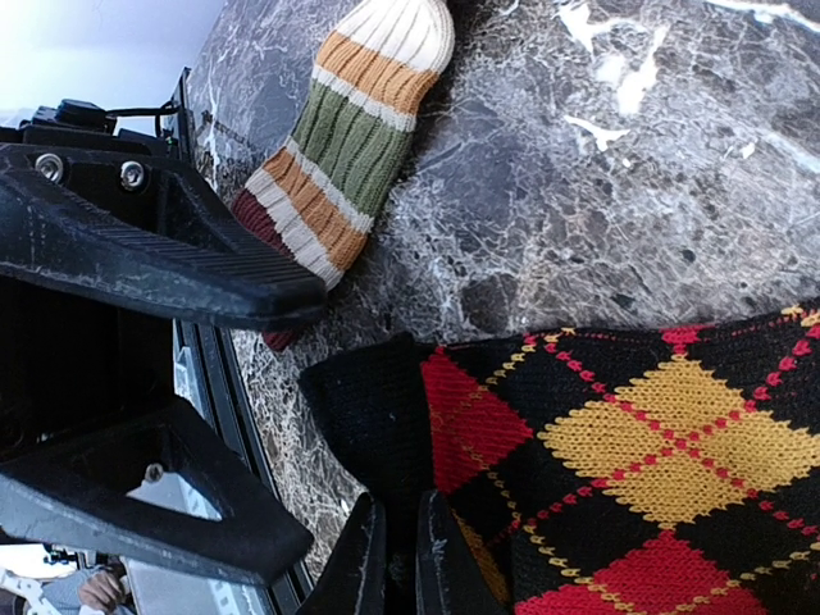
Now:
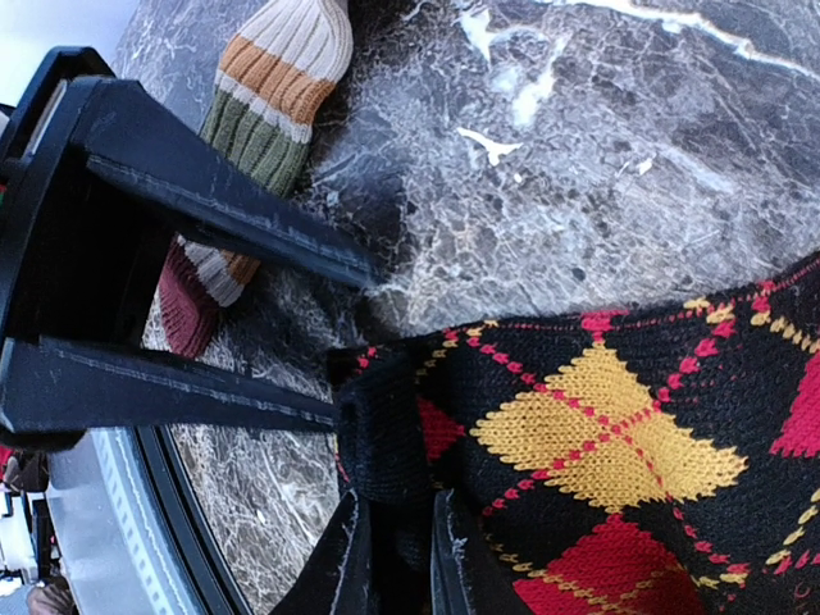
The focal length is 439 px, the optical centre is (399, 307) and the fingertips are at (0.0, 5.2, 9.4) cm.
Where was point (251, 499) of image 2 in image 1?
[336, 488]
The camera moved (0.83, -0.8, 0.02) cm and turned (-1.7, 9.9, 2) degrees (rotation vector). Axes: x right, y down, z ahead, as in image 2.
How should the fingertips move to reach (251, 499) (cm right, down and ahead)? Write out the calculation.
Same point in image 1: (336, 488)
Lens distortion: too large to triangulate
Estimated depth ≈ 14.3 cm
Right of the camera ≈ -5.4 cm
Down from the camera ≈ 7.0 cm
From the fingertips = (right, down, depth) - fingertips = (-5.4, 7.0, 14.3) - (0.0, 5.2, 9.4) = (-5.4, 1.8, 4.9) cm
Between the fingers? no
